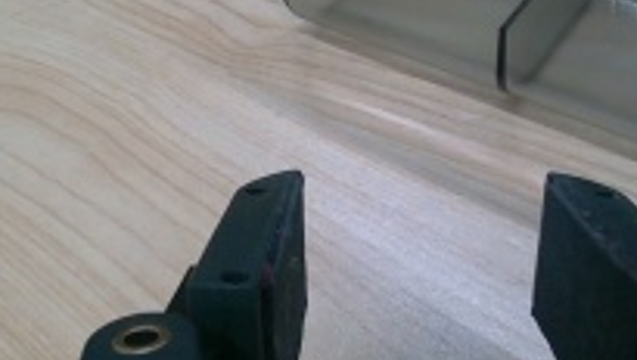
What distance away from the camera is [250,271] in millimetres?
75

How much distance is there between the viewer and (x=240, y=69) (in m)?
0.178

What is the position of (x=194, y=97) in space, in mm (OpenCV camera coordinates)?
(-31, -21, 174)

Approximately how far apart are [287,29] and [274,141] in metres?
0.041

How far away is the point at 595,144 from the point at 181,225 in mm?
91

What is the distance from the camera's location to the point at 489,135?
15.0 cm

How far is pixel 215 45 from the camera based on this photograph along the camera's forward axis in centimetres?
18.6

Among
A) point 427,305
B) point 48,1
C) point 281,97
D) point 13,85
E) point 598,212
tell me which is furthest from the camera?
point 48,1

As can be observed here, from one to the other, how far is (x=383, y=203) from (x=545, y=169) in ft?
0.116

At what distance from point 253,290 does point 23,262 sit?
0.096 meters

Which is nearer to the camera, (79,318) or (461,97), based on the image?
(79,318)

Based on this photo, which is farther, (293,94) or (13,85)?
(13,85)

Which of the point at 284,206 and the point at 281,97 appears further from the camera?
the point at 281,97

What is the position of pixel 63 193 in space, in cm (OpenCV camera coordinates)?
(-5.9, 0.3, 16.1)

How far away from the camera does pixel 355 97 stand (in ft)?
0.538

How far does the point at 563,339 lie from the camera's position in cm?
8.9

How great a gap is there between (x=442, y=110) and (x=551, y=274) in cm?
7.0

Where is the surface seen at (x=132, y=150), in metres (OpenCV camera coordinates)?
(-0.044, -0.007, 0.166)

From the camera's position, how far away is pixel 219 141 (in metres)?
0.163

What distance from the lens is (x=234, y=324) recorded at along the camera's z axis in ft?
0.239

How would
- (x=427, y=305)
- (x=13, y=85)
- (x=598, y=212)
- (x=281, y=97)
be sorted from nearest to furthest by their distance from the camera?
1. (x=598, y=212)
2. (x=427, y=305)
3. (x=281, y=97)
4. (x=13, y=85)

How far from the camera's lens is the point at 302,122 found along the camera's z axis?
0.531ft
